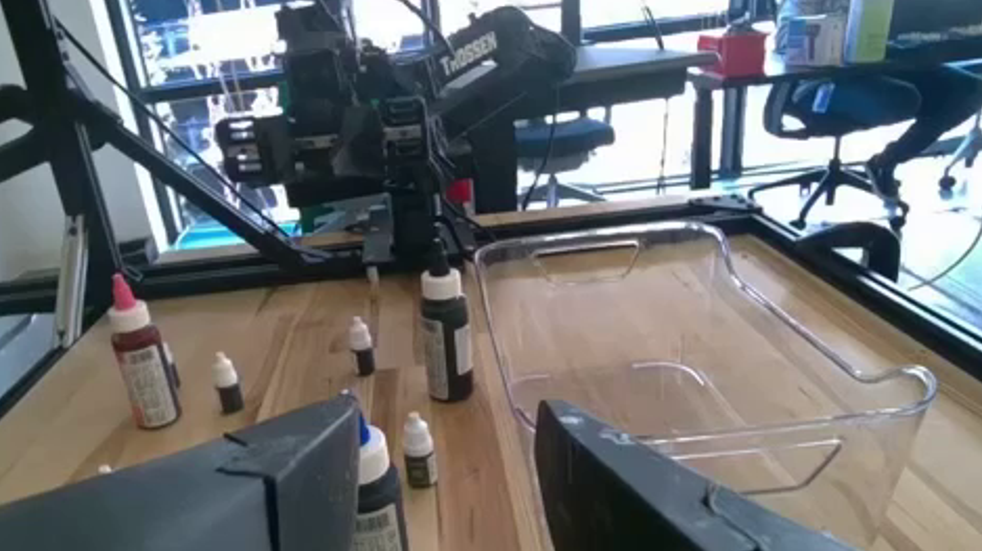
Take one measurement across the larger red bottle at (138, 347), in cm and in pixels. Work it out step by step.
Actual span ≈ 11.9 cm
Edge pixels: (117, 274), (162, 427)
Span in the image = √((162 − 117)² + (427 − 274)²) = 159 px
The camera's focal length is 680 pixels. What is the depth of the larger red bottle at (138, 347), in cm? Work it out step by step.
Depth = focal length × actual span ÷ span in the image = 680 × 11.9 ÷ 159 = 50.9 cm
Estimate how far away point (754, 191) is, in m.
3.204
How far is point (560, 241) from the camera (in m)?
0.756
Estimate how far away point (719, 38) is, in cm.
220.8
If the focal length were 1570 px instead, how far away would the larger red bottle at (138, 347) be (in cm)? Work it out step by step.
Depth = focal length × actual span ÷ span in the image = 1570 × 11.9 ÷ 159 = 117.5 cm
